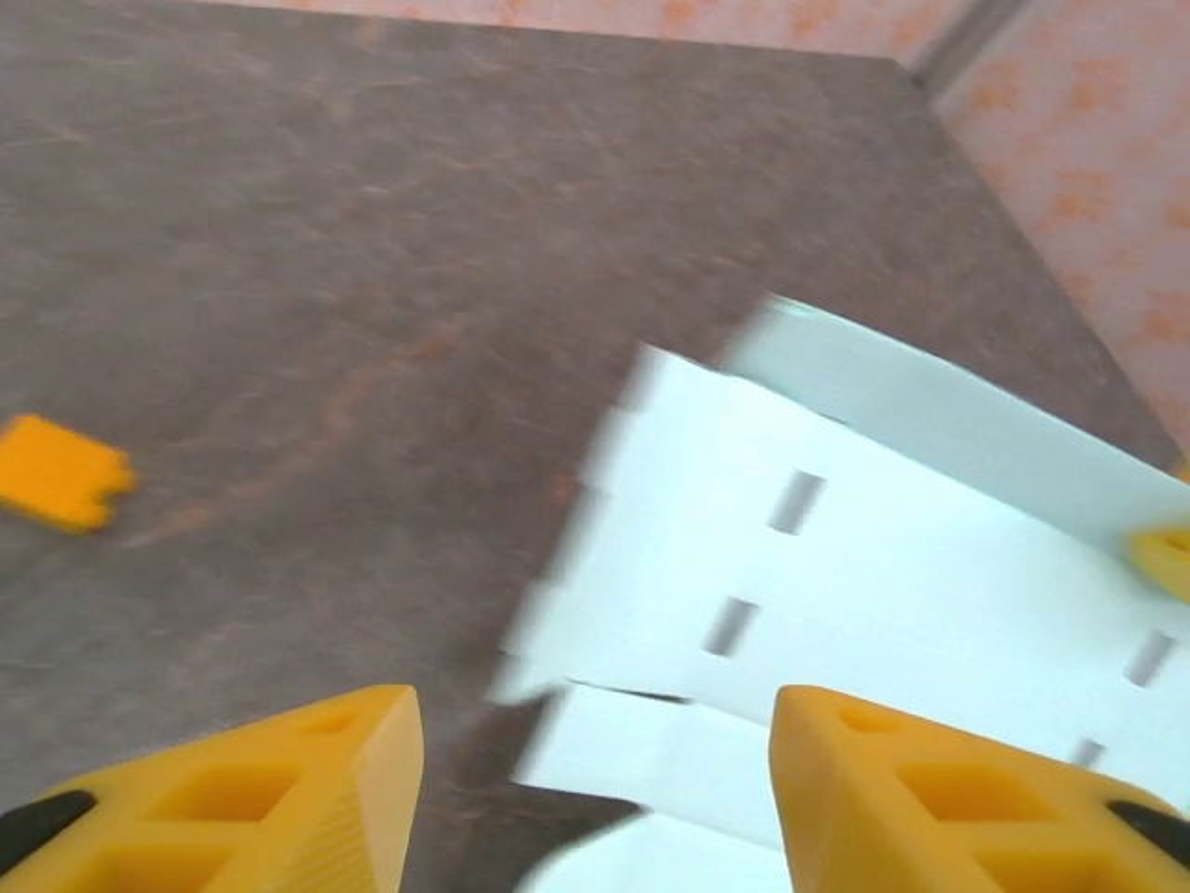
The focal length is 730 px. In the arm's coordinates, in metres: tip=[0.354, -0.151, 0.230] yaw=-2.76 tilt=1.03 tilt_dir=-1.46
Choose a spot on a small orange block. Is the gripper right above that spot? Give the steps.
Small orange block: at (60, 475)
Where the gripper would land: (357, 813)
Error right in the picture ~ -0.125 m
Error up in the picture ~ 0.107 m
Picture right, in the arm's axes = (cos(yaw), sin(yaw)) = (cos(-2.76), sin(-2.76)) = (-0.928, -0.372)
Picture up, in the arm's axes = (-sin(yaw), cos(yaw)) = (0.372, -0.928)
Move = error right * picture right + error up * picture up = -0.125 * (-0.928, -0.372) + 0.107 * (0.372, -0.928) = (0.156, -0.053) m
Goal = tip + move = (0.354, -0.151) + (0.156, -0.053) = (0.510, -0.204) m
Distance to move = sqrt(0.156**2 + (-0.053)**2) = 0.165 m
Lined up (within 0.02 m)? 0.165 >= 0.02, so no
